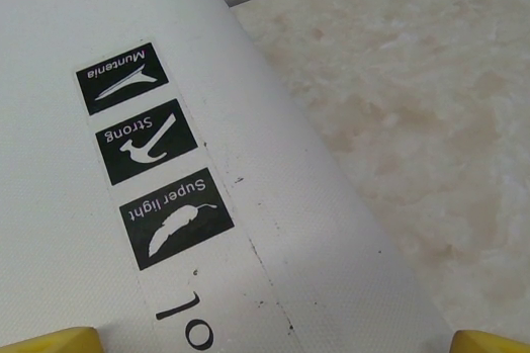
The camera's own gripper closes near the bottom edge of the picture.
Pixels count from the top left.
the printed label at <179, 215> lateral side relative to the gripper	left
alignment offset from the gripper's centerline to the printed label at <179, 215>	2.5 cm left and 2.4 cm up
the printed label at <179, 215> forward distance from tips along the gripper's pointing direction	2.3 cm
